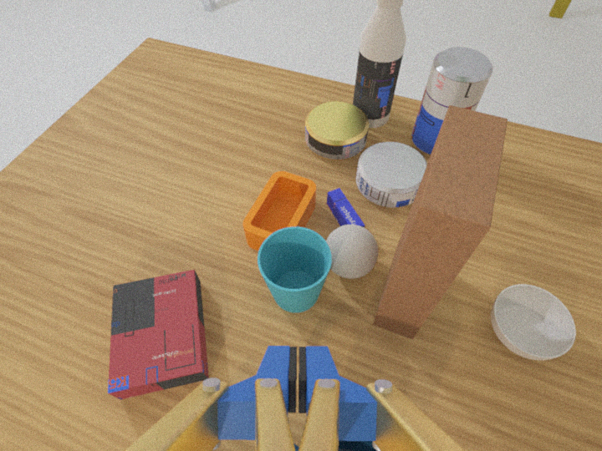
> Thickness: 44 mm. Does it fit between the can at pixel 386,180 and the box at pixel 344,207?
no
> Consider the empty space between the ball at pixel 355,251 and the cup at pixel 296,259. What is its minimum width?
9 mm
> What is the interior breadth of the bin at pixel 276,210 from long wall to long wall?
39 mm
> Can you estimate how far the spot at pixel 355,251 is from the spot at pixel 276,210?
126 mm
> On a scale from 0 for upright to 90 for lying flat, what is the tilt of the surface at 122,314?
90 degrees
